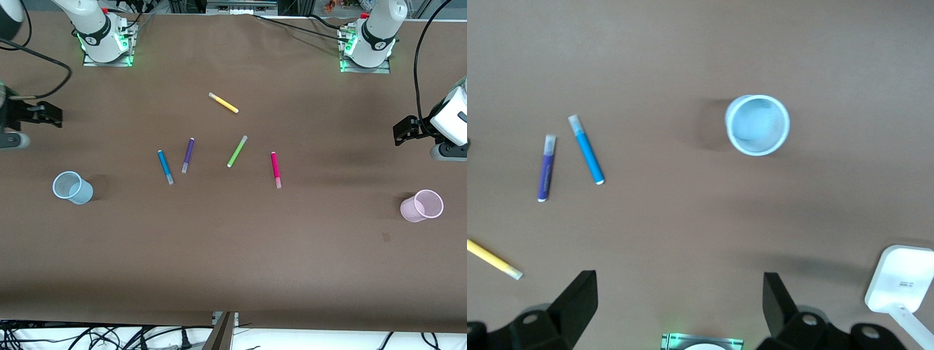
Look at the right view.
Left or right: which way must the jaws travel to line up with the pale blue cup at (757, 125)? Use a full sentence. To line up with the pale blue cup at (757, 125), the gripper must shift right.
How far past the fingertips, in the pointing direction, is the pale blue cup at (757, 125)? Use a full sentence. The along-axis distance from the fingertips to the pale blue cup at (757, 125) works out to 14.1 in.
